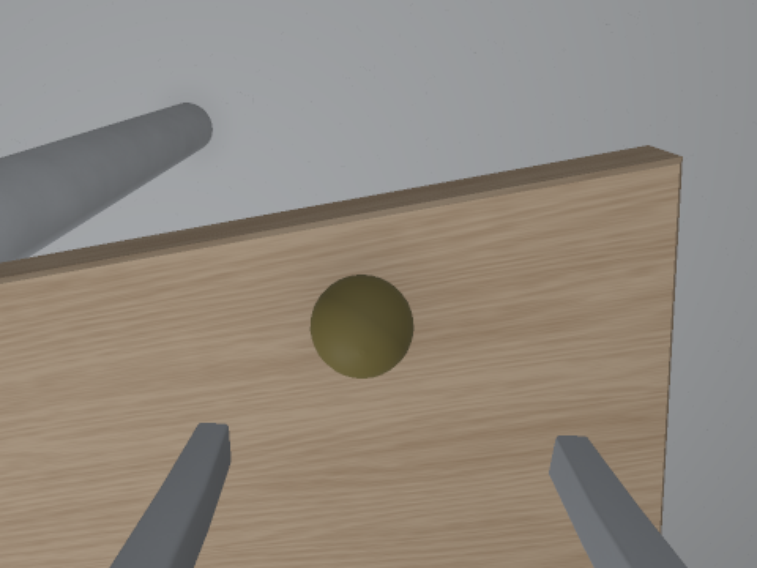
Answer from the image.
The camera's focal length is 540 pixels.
How far do I shift left or right to line up with the spot at (421,381)?
a) left by 2.1 cm
b) right by 2.1 cm
Answer:
b)
How far do I shift left or right to line up with the ball at (361,325)?
Answer:
Left by 0.7 cm
How far do I shift left or right to line up with the spot at (22,347)?
a) right by 15.8 cm
b) left by 15.8 cm
Answer:
b)
How far do I shift left or right to line up with the spot at (322,545)?
a) left by 2.5 cm
b) right by 2.5 cm
Answer:
a)
In the approach direction, what's the distance between the fingertips and the spot at (322,545)?
a) 71.7 cm
b) 37.6 cm
c) 10.3 cm
d) 19.7 cm
Answer:
c)
